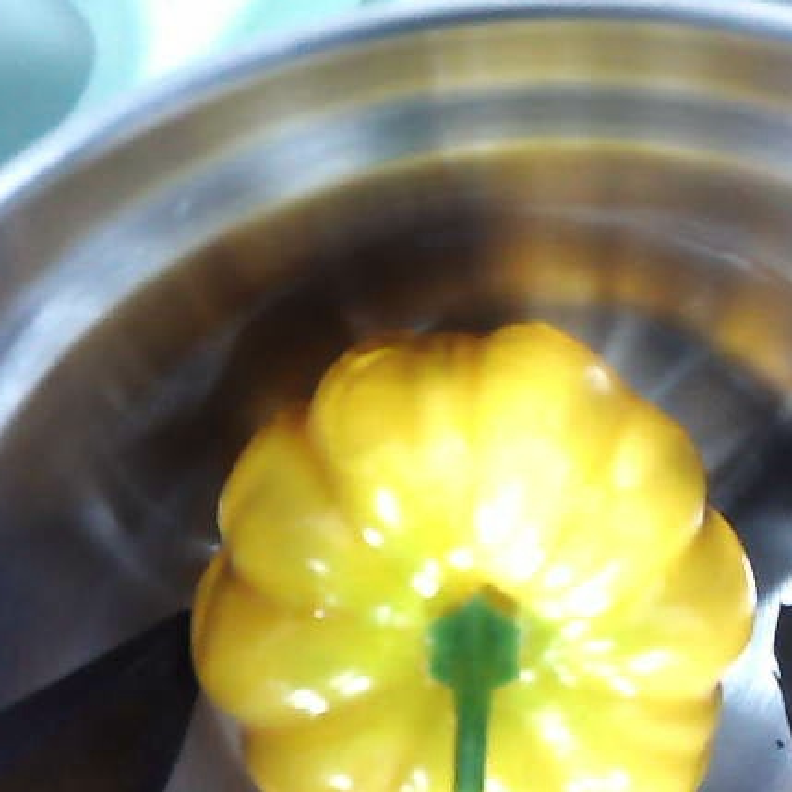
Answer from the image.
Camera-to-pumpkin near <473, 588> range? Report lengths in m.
0.098

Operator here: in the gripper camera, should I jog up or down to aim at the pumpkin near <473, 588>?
up

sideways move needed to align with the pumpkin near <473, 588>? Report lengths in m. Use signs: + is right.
-0.003

